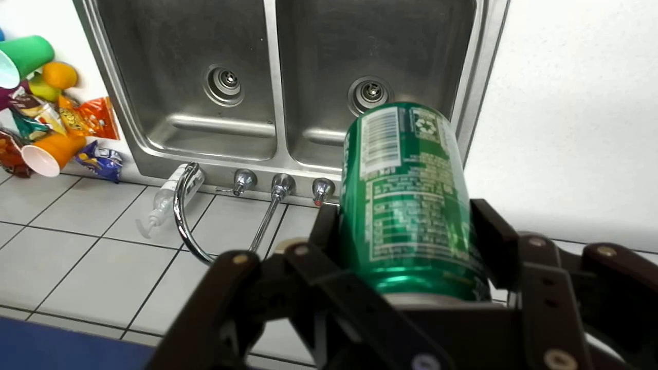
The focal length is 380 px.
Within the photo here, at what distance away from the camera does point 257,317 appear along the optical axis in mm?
116

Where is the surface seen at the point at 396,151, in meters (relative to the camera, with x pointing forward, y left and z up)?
(0.151, -0.026, 0.013)

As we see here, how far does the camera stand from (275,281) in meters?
0.115

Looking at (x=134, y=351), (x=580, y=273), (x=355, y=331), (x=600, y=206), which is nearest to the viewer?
(x=355, y=331)

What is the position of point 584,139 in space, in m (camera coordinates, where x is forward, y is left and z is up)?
(0.725, -0.487, 0.089)

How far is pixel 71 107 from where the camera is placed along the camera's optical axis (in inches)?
35.79

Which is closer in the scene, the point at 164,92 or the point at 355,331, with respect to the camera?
the point at 355,331

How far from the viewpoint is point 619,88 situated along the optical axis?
655mm

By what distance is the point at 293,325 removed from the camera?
0.122 metres

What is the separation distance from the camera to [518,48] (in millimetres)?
651

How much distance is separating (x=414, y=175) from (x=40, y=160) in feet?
3.512

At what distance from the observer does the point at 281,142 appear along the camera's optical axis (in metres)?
0.895

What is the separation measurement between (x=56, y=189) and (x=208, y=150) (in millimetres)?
443

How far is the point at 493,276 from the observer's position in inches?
5.80

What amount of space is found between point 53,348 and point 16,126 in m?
0.868

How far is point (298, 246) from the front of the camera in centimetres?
12.3

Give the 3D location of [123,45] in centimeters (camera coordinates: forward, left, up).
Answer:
(85.4, 47.1, 31.6)

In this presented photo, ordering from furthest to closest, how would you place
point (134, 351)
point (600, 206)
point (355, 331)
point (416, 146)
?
point (600, 206) → point (134, 351) → point (416, 146) → point (355, 331)

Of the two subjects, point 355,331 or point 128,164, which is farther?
point 128,164

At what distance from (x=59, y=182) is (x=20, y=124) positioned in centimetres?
17.9

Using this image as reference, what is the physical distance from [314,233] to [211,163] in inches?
33.31

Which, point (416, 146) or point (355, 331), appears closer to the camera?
point (355, 331)

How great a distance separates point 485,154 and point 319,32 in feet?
1.439
